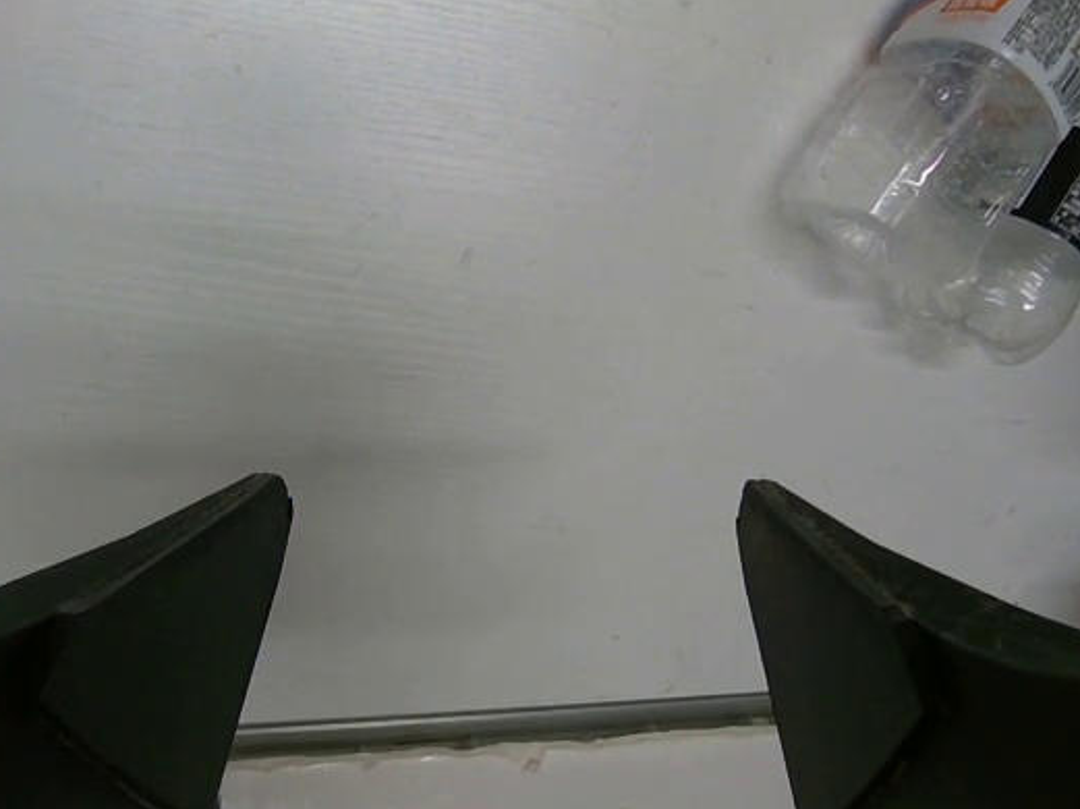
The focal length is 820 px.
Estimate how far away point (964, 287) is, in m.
0.320
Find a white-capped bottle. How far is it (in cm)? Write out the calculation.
Position in the image: (906, 177)
Edge pixels: (912, 8), (1074, 116)
Size in pixels = sqrt((1074 - 912)^2 + (116 - 8)^2) = 195 px
Actual size ≈ 6.9 cm
Depth = focal length * actual size / size in pixels = 820 * 6.9 / 195 = 29.0 cm
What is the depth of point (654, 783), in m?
0.412
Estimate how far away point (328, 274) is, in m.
0.287
